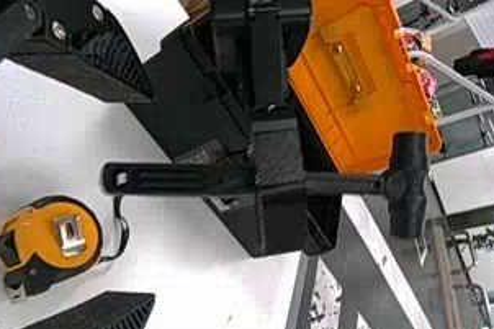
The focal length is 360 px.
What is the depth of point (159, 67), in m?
0.396
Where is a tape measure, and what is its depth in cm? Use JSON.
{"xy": [49, 236], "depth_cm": 29.3}
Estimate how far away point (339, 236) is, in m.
3.066
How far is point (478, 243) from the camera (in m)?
8.452
